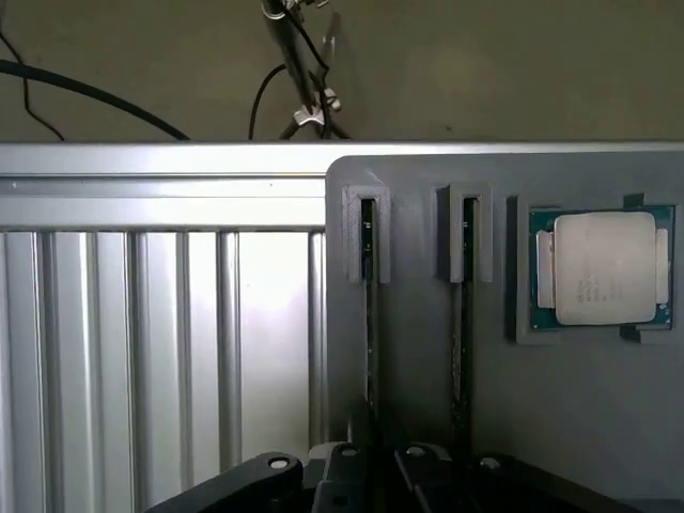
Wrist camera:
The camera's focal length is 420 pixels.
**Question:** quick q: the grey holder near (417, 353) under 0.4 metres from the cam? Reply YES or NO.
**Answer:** YES

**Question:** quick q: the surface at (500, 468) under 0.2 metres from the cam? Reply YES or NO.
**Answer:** YES

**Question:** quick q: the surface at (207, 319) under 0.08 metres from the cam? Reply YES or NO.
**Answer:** NO

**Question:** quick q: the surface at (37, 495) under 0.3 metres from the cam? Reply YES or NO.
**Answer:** YES

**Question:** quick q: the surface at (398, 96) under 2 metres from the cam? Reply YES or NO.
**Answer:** YES

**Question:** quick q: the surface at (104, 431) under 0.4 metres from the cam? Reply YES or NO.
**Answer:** YES

